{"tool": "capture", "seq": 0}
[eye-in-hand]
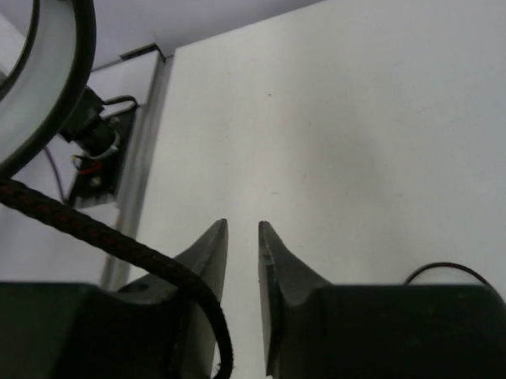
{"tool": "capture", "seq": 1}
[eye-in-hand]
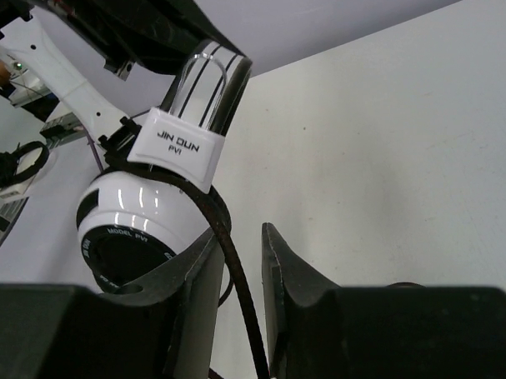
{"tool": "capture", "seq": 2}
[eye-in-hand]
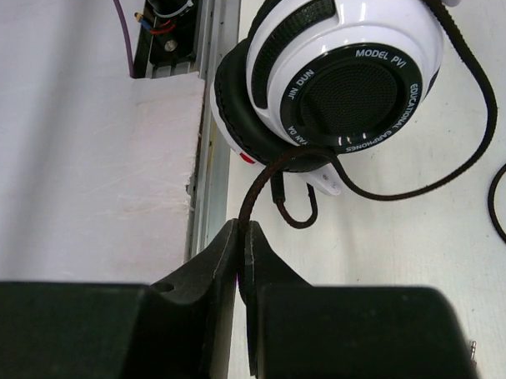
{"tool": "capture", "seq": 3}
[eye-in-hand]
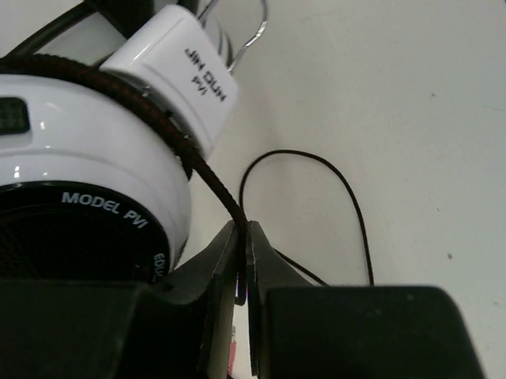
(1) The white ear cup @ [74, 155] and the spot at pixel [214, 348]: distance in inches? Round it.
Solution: 2 in or so.
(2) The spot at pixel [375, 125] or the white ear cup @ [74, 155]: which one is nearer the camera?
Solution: The white ear cup @ [74, 155] is the nearer one.
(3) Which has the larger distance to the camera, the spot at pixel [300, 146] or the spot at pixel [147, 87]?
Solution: That would be the spot at pixel [300, 146].
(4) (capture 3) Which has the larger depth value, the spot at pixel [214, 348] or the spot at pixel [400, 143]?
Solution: It would be the spot at pixel [400, 143].
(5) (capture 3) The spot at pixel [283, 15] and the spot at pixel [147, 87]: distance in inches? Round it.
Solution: Estimated: 15 in.
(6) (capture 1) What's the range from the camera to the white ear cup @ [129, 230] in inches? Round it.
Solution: It's about 7 in away.
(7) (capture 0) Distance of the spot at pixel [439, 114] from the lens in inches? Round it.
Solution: Roughly 16 in.
